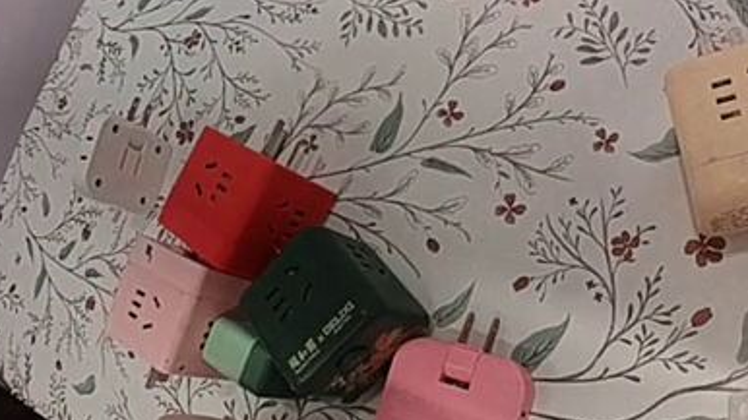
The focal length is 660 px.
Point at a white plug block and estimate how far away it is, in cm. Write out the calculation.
Position in the image: (123, 171)
Opposite edges: (111, 204), (137, 125)
Apparent size = √((137 - 111)² + (204 - 125)²) = 83 px
Physical size ≈ 5.4 cm
Distance = focal length · physical size / apparent size = 660 · 5.4 / 83 = 42.9 cm
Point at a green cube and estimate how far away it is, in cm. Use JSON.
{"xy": [330, 310], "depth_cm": 26.9}
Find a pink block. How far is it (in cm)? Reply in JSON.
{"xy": [171, 300], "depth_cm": 31.7}
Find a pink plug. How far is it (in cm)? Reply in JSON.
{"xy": [454, 397], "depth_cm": 26.9}
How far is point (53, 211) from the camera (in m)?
0.504
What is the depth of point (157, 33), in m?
0.504
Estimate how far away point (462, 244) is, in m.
0.310
